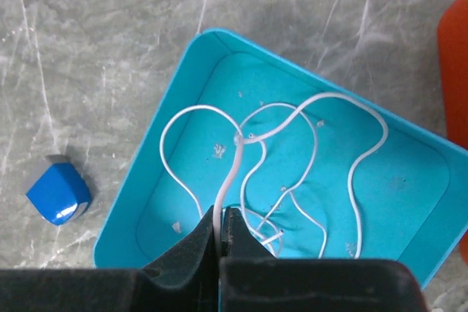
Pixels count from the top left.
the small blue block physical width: 0.045 meters
